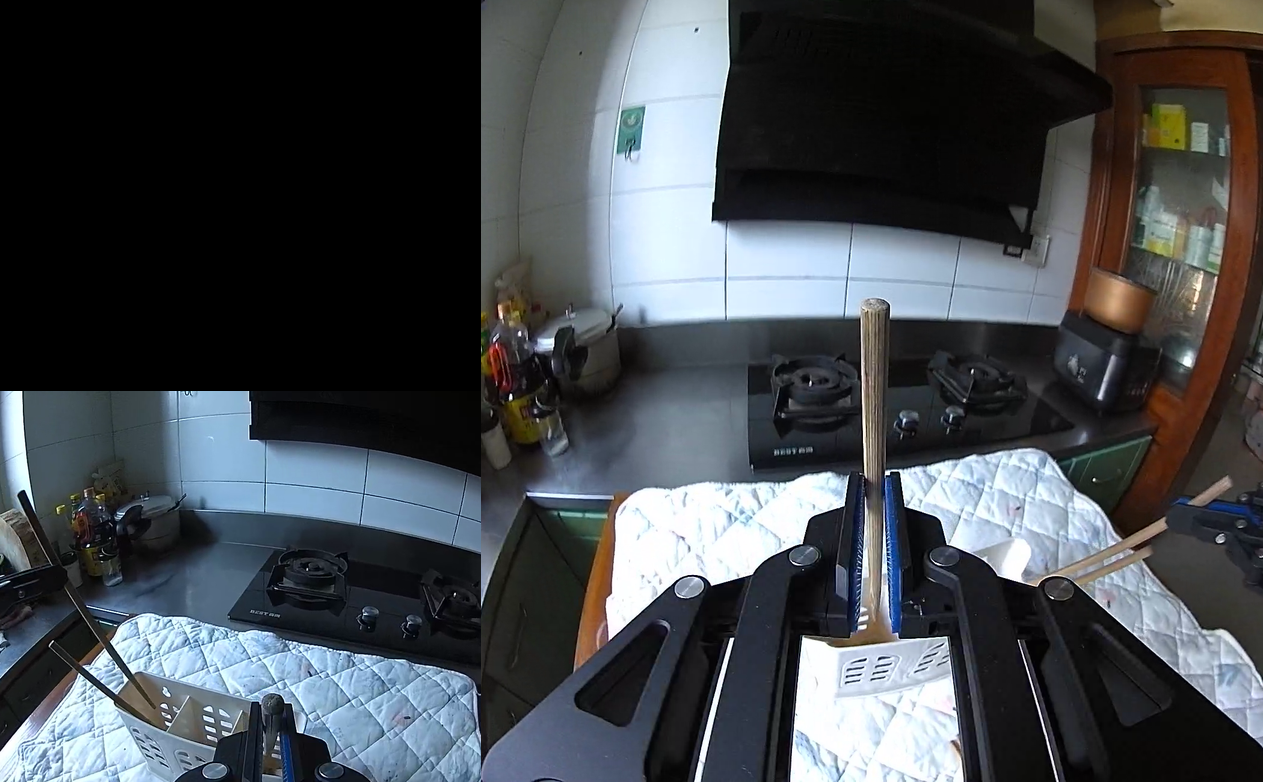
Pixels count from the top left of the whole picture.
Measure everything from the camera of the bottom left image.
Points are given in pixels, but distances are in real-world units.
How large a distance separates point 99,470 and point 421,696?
1.237m

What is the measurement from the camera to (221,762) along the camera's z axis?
0.082m

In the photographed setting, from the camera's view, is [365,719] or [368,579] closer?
[365,719]

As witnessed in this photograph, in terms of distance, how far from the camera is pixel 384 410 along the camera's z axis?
2.240 ft

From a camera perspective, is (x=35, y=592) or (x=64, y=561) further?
(x=64, y=561)

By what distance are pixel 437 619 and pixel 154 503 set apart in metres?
0.923

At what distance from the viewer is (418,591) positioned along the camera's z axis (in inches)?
30.88

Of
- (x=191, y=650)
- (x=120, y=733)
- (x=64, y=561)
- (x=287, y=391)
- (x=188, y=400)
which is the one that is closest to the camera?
(x=120, y=733)

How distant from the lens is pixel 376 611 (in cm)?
64.4

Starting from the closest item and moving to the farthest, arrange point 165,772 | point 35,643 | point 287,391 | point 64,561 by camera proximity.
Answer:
point 165,772 → point 35,643 → point 287,391 → point 64,561

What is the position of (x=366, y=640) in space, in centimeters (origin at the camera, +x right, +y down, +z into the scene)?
(26.8, 11.1, 60.4)

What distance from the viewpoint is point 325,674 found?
495 millimetres

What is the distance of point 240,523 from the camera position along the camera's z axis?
107.2 cm

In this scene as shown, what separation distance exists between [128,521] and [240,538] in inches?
15.75

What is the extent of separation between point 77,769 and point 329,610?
2.045ft

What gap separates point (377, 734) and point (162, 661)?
0.390 m

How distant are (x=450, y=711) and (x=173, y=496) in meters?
1.123

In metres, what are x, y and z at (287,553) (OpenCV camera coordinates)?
(0.134, -0.094, 0.868)

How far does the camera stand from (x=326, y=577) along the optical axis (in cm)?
76.8

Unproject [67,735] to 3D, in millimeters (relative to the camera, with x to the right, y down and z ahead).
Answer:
(-287, 225, 392)

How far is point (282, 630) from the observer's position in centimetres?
64.8

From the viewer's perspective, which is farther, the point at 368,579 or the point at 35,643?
the point at 368,579

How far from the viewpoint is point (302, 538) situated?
1015 mm
